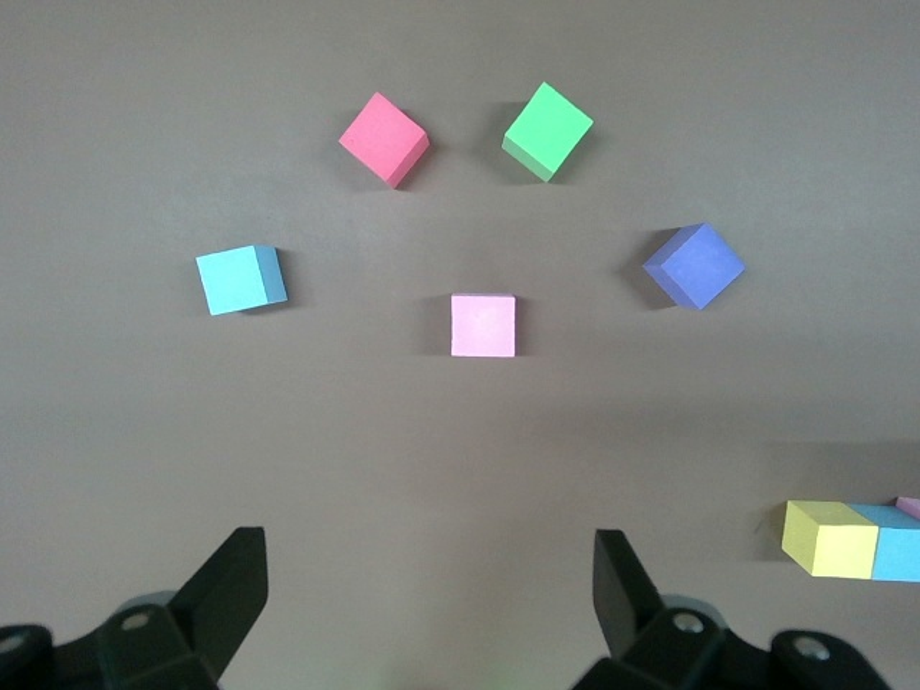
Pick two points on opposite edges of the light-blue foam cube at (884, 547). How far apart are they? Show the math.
Actual size ≈ 7.8 cm
Edges: (884, 506), (884, 580)
Apparent size = 580 - 506 = 74 px
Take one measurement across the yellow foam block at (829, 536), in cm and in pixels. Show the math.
Actual size ≈ 8.1 cm
Edges: (827, 575), (832, 502)
Apparent size = √((832 - 827)² + (575 - 502)²) = 73 px
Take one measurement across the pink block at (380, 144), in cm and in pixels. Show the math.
Actual size ≈ 5.9 cm
Edges: (365, 163), (406, 115)
Apparent size = √((406 - 365)² + (163 - 115)²) = 63 px
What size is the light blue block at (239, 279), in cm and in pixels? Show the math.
Actual size ≈ 7.4 cm
Edges: (205, 287), (279, 270)
Apparent size = √((279 - 205)² + (287 - 270)²) = 76 px
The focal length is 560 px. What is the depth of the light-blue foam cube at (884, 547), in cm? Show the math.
Distance from the camera = focal length × actual size / apparent size = 560 × 7.8 / 74 = 59.0 cm
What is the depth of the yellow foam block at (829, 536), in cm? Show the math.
Distance from the camera = focal length × actual size / apparent size = 560 × 8.1 / 73 = 62.1 cm
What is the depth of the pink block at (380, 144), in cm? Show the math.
Distance from the camera = focal length × actual size / apparent size = 560 × 5.9 / 63 = 52.4 cm
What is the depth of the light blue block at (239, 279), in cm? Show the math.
Distance from the camera = focal length × actual size / apparent size = 560 × 7.4 / 76 = 54.5 cm
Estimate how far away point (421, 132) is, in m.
0.526
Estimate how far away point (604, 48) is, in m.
0.566
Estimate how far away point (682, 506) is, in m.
0.640
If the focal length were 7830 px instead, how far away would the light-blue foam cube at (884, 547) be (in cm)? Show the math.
Distance from the camera = focal length × actual size / apparent size = 7830 × 7.8 / 74 = 825.3 cm
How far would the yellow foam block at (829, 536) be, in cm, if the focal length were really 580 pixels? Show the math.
Distance from the camera = focal length × actual size / apparent size = 580 × 8.1 / 73 = 64.4 cm
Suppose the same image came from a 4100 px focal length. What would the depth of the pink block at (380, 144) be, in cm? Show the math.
Distance from the camera = focal length × actual size / apparent size = 4100 × 5.9 / 63 = 384.0 cm
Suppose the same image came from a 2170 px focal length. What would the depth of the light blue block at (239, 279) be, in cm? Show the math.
Distance from the camera = focal length × actual size / apparent size = 2170 × 7.4 / 76 = 211.3 cm
